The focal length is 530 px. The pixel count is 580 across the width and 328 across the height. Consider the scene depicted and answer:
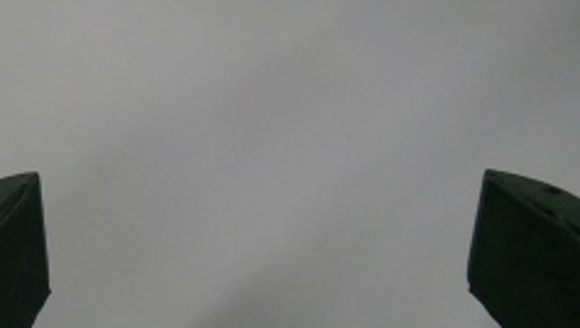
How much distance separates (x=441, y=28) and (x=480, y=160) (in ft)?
0.191

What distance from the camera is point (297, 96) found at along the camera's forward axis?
19.0cm

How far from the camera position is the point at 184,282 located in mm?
152

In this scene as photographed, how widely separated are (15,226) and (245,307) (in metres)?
0.082

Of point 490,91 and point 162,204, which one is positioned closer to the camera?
point 162,204

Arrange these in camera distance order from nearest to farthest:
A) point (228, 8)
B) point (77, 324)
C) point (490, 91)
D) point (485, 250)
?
1. point (485, 250)
2. point (77, 324)
3. point (490, 91)
4. point (228, 8)

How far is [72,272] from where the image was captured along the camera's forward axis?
15.3 centimetres

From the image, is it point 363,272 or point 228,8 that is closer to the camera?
point 363,272

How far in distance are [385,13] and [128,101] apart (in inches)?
4.08

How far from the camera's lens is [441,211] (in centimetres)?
16.6

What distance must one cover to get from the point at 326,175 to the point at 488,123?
55 millimetres

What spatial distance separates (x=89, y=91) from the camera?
0.630 ft

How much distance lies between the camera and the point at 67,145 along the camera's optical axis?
17.8 centimetres

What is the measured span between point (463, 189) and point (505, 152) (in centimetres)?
1.9

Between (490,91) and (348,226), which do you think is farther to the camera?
(490,91)

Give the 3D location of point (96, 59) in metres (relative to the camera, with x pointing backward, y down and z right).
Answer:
(-0.201, -0.041, -0.076)

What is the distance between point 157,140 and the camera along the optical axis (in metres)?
0.180

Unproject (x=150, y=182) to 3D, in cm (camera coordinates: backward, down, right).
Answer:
(-17.1, 0.6, -4.6)

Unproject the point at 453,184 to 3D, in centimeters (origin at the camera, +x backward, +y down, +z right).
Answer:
(-17.1, 0.6, 4.8)

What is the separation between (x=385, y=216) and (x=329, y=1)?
0.317 ft

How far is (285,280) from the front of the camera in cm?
15.3

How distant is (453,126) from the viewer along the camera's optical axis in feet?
0.600

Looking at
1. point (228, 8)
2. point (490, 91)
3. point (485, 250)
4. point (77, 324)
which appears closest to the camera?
point (485, 250)
